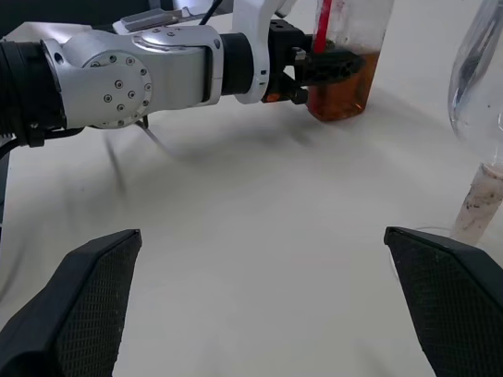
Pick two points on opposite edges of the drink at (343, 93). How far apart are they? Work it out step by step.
Physical size ≈ 6.8 cm
Edge pixels: (312, 114), (373, 75)
Size in pixels = sqrt((373 - 312)^2 + (114 - 75)^2) = 72 px
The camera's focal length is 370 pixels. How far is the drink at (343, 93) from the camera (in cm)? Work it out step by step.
Distance from the camera = focal length * physical size / size in pixels = 370 * 6.8 / 72 = 34.9 cm
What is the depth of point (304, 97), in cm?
33.1
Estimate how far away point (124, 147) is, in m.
0.360
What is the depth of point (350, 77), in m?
0.336
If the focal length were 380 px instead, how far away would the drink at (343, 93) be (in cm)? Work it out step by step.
Distance from the camera = focal length * physical size / size in pixels = 380 * 6.8 / 72 = 35.9 cm
